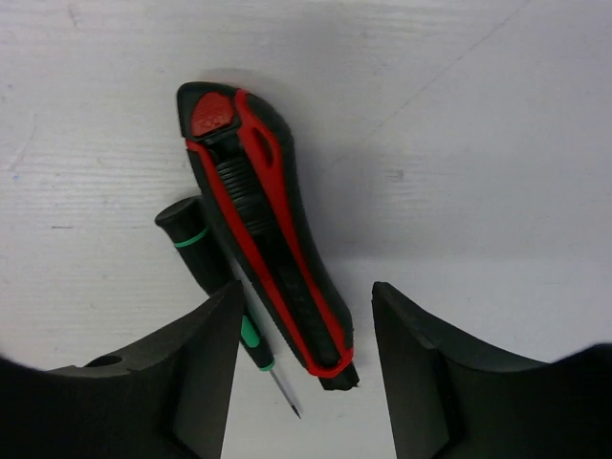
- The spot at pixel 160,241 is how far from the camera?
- 171 mm
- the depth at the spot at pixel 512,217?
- 167 mm
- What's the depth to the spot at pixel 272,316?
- 173 mm
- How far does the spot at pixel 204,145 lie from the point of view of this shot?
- 136 mm
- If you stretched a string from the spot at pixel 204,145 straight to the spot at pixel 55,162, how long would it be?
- 69 mm
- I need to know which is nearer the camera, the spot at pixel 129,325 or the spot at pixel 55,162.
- the spot at pixel 55,162
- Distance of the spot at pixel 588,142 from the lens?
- 153 mm
